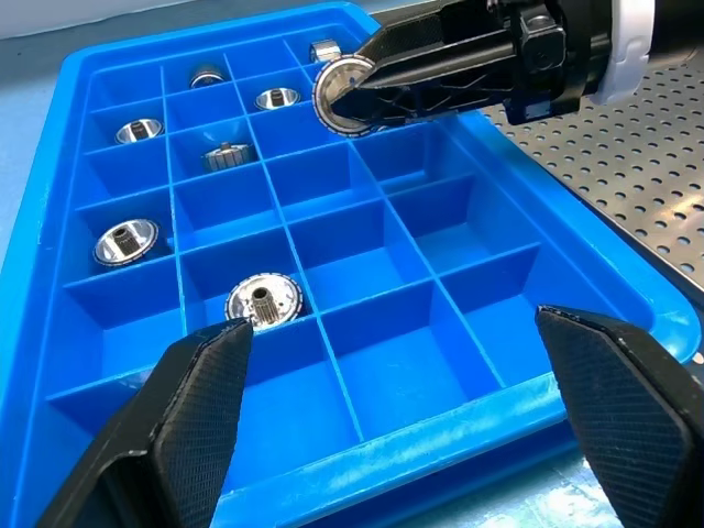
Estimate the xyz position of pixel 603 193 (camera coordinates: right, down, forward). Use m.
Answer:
(0.160, -0.047, 0.273)

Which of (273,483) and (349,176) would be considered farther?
(349,176)

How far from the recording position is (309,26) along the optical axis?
1.146 feet

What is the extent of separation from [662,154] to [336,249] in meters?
0.24

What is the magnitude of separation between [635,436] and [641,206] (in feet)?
0.80

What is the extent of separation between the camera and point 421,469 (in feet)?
0.39

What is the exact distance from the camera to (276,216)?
247mm

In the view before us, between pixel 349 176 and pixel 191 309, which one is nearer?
pixel 191 309

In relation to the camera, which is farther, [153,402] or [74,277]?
[74,277]

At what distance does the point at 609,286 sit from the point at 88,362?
21.7 cm

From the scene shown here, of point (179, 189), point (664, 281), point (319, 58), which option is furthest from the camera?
point (319, 58)

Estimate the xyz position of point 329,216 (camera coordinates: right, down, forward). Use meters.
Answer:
(-0.011, -0.025, 0.218)

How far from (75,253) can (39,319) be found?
0.174 ft

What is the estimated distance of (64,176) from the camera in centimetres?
22.7

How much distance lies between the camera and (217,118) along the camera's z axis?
1.032ft

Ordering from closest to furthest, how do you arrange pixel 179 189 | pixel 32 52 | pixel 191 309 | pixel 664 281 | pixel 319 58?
pixel 664 281
pixel 191 309
pixel 179 189
pixel 319 58
pixel 32 52

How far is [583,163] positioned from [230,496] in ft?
0.96

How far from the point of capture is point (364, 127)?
0.19 metres

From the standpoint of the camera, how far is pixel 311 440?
178 mm

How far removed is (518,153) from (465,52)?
0.06 metres

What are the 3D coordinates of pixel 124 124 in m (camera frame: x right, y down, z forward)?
(-0.157, -0.099, 0.297)

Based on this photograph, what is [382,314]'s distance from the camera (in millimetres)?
189

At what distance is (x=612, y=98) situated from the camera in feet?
0.55
